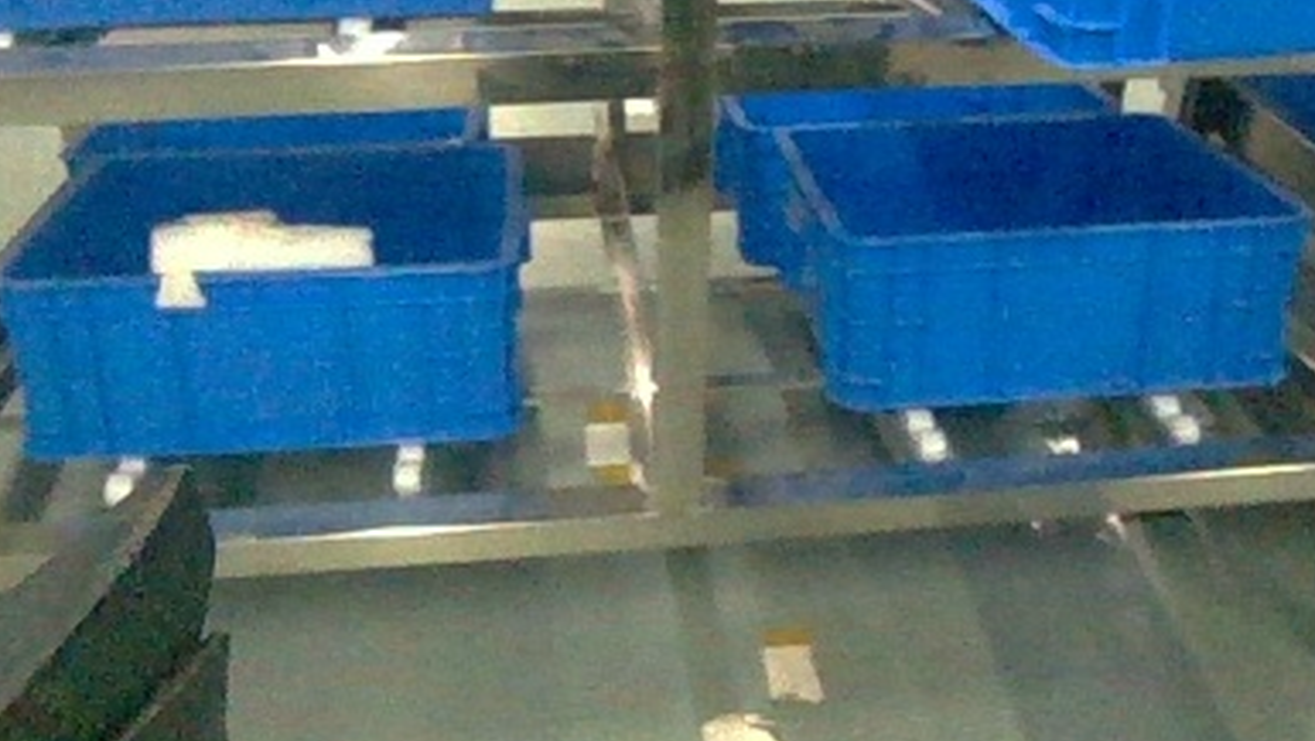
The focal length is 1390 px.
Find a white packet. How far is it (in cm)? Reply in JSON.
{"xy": [264, 247], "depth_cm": 112.4}
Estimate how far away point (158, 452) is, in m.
1.16
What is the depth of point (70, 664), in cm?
7.9
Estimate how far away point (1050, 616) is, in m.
1.37
